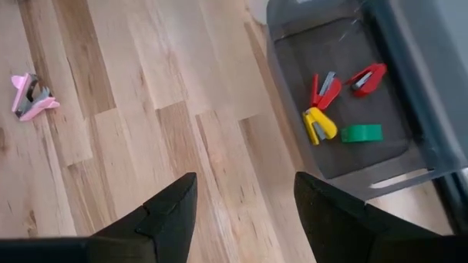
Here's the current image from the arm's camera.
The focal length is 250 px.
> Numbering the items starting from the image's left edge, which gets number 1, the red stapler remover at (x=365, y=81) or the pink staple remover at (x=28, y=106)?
the pink staple remover
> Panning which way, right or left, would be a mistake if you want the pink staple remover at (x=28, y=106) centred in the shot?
right
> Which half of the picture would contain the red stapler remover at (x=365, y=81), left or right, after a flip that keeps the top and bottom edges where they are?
left
